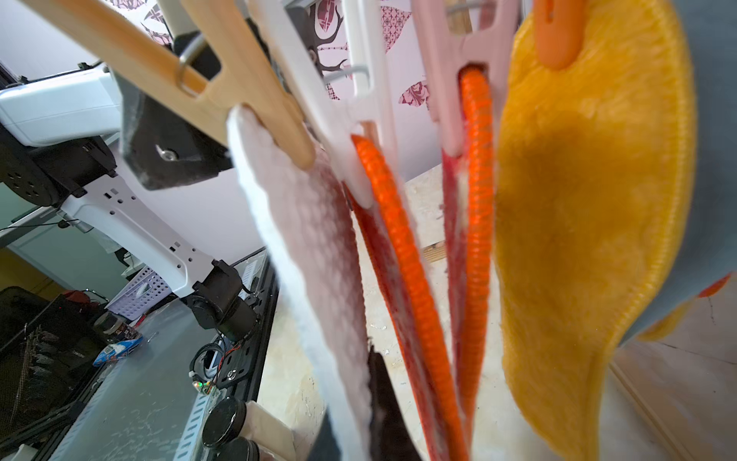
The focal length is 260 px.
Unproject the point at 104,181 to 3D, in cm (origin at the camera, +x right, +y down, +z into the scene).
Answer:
(-34.9, -5.2, 35.3)

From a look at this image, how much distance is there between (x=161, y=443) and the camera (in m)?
0.41

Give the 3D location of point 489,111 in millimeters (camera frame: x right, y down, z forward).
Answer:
(32, -25, 63)

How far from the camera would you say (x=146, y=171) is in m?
0.09

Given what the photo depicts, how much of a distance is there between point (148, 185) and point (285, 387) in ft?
1.26

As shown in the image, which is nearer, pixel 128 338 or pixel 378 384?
pixel 378 384

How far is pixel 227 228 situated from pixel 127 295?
35.5 cm

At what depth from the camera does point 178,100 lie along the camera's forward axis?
0.06 m

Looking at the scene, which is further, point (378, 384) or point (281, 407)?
point (281, 407)

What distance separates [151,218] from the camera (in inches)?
15.28

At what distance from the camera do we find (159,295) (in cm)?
80.3

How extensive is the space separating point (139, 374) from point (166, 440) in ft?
0.87

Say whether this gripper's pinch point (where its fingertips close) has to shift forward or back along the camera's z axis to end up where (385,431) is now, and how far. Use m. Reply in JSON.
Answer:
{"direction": "back", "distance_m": 0.036}

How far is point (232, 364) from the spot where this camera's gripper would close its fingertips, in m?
0.47

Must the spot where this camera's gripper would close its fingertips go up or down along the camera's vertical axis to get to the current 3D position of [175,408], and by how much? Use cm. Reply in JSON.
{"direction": "down", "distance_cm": 26.0}

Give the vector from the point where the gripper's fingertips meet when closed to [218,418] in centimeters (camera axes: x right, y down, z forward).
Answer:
(-14.6, 13.9, 17.1)

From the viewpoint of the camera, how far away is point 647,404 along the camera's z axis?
8.25 inches

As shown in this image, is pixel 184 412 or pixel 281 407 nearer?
pixel 281 407

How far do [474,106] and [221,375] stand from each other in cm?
55.1

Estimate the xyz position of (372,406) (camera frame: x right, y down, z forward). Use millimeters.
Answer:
(3, 42, 63)

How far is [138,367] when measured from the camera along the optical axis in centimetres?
61.5

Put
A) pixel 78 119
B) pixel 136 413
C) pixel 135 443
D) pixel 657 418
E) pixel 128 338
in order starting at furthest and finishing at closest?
pixel 128 338 → pixel 136 413 → pixel 135 443 → pixel 78 119 → pixel 657 418

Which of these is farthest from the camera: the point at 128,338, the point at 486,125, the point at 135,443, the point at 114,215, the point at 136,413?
the point at 128,338

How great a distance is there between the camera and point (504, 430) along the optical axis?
0.782ft

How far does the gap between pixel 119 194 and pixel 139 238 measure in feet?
0.21

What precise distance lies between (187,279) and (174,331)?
375mm

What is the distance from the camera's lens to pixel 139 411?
0.49 metres
